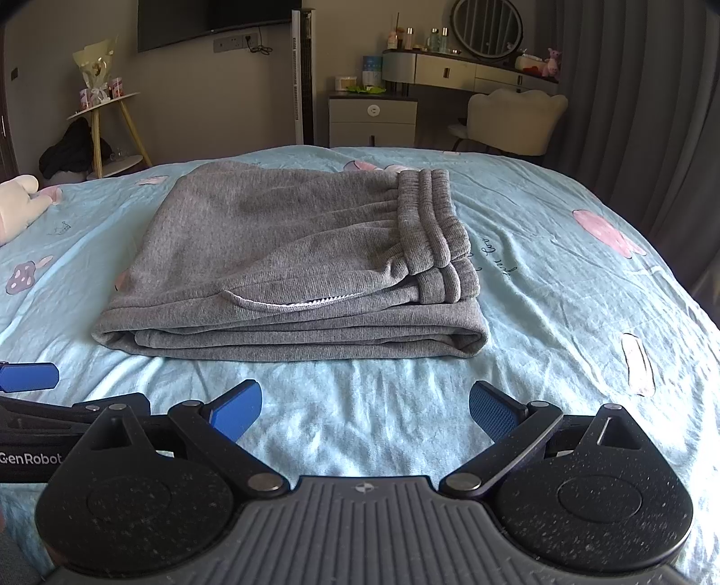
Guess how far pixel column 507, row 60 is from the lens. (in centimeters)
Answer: 141.8 centimeters
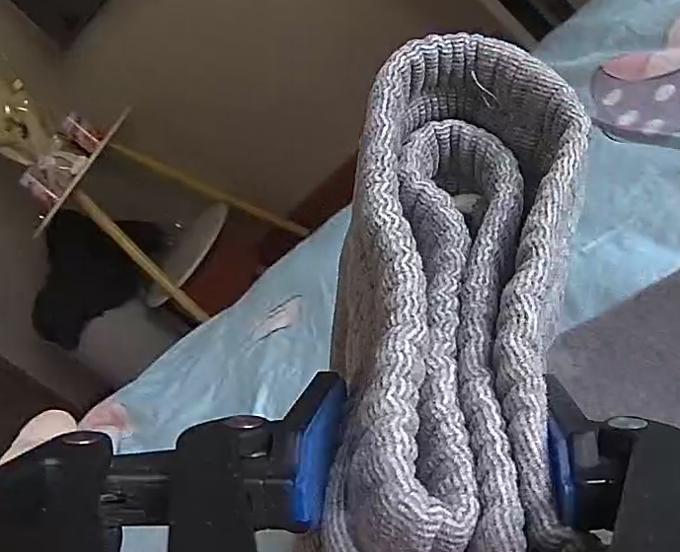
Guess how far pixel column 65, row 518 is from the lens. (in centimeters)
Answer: 7.3 centimeters
